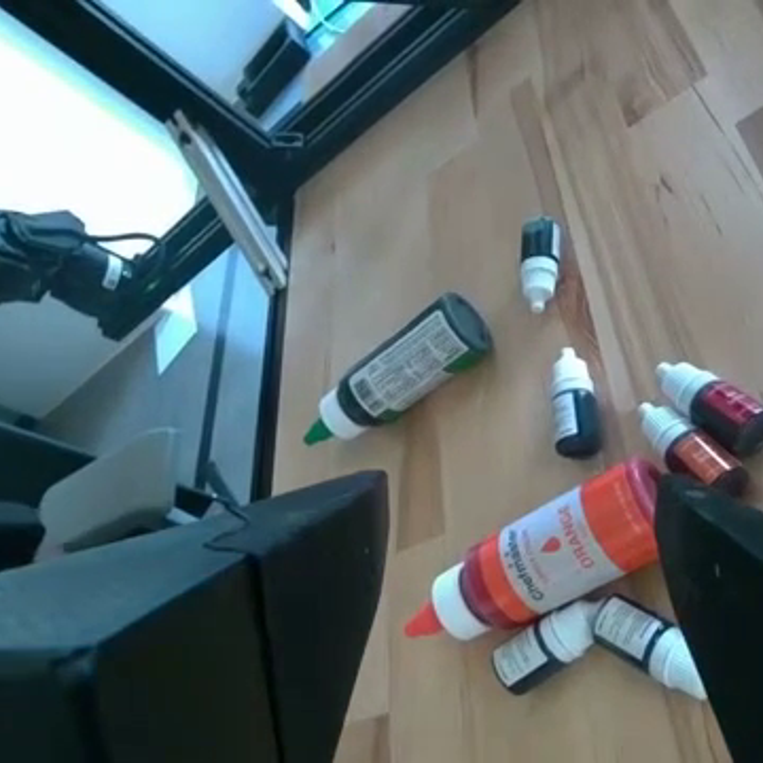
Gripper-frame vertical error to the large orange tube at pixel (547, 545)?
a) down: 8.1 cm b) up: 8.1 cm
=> a
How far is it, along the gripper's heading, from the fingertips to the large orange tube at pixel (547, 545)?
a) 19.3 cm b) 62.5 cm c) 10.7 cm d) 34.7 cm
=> c
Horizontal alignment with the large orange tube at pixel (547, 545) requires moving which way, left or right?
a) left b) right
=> b
